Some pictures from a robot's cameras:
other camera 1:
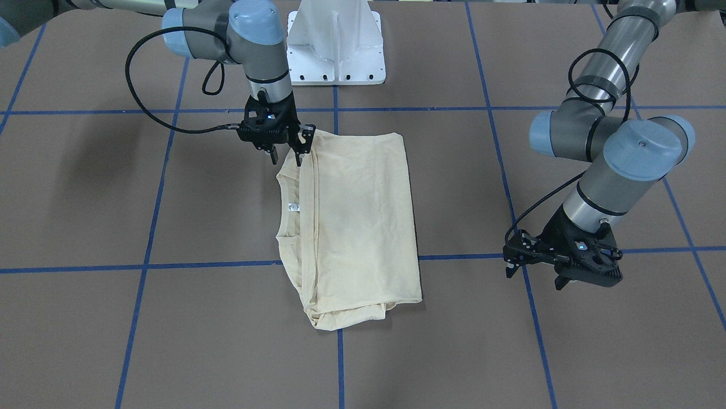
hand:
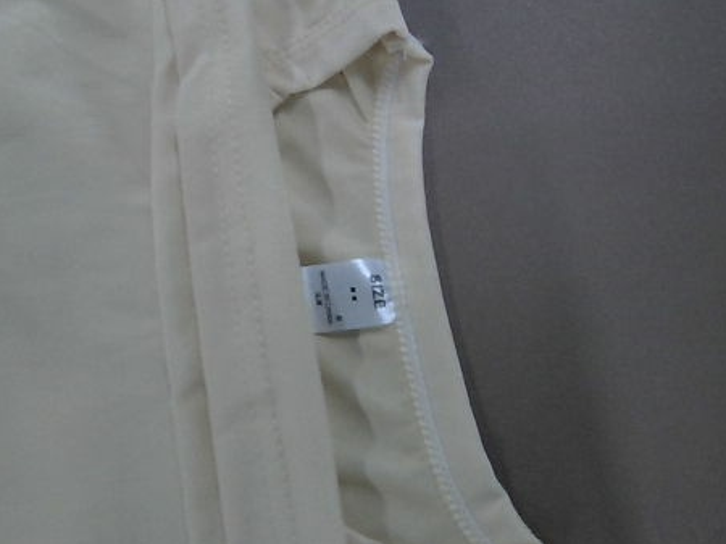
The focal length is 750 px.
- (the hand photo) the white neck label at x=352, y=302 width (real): 0.9 in
